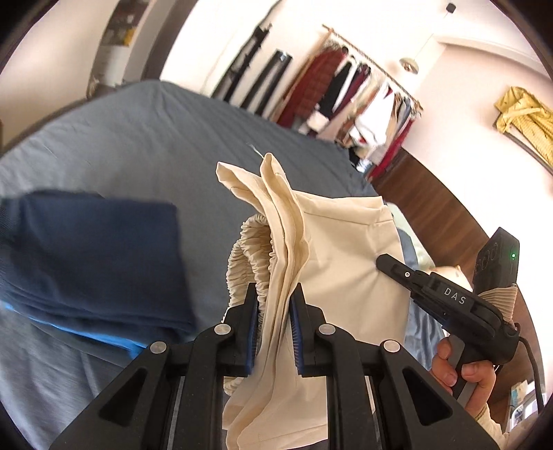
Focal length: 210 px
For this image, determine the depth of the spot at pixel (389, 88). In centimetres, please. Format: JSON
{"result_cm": 106.4}
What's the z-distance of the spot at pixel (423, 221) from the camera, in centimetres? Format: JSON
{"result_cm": 112.8}
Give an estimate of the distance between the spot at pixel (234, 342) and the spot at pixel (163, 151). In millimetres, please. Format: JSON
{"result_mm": 606}
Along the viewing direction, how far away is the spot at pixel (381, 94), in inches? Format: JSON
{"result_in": 42.2}
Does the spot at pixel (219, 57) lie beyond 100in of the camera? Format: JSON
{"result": false}
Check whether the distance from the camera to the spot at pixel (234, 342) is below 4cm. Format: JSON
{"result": false}
